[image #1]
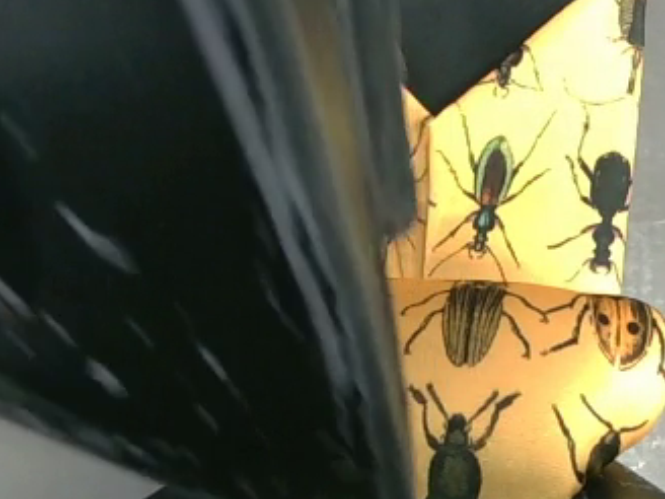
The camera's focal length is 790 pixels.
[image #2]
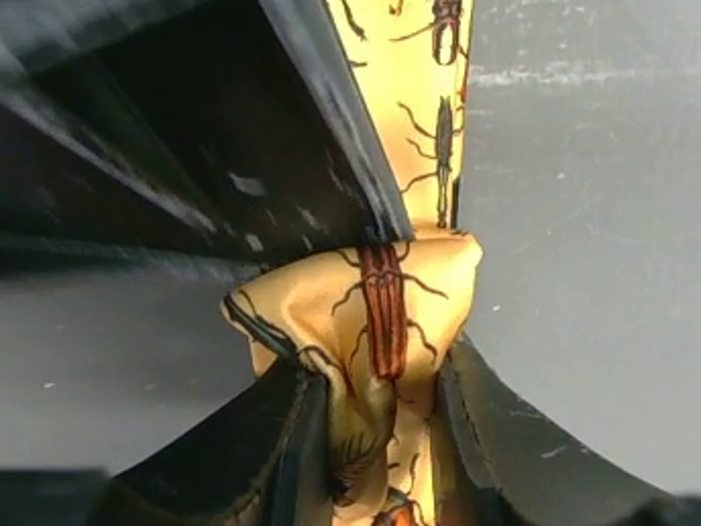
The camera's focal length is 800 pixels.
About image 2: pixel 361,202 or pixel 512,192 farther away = pixel 512,192
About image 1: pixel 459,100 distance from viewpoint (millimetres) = 139
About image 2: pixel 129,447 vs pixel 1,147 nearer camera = pixel 1,147
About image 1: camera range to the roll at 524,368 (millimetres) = 98
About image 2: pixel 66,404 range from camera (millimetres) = 158
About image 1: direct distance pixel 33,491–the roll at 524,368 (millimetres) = 108
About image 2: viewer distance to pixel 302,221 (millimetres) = 108
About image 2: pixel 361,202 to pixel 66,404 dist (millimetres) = 84
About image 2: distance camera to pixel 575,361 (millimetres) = 162
